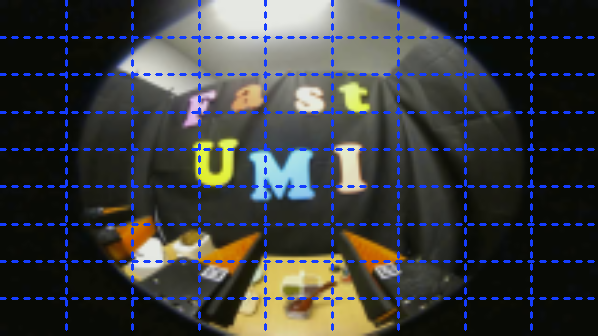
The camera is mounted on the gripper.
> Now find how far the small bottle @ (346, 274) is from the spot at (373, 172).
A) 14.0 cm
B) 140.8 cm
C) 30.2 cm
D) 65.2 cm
D)
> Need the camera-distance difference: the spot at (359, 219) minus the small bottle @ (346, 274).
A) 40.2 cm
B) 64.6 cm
A)
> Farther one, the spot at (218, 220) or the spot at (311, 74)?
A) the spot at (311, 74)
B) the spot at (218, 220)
A)
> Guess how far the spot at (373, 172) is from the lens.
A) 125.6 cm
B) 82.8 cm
B)
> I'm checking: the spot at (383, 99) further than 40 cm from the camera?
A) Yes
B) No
A)
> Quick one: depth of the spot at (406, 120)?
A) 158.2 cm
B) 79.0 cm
B)
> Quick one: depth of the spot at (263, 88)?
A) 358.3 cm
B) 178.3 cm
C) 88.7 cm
C)
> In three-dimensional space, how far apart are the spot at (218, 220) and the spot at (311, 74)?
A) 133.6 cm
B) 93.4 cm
A)
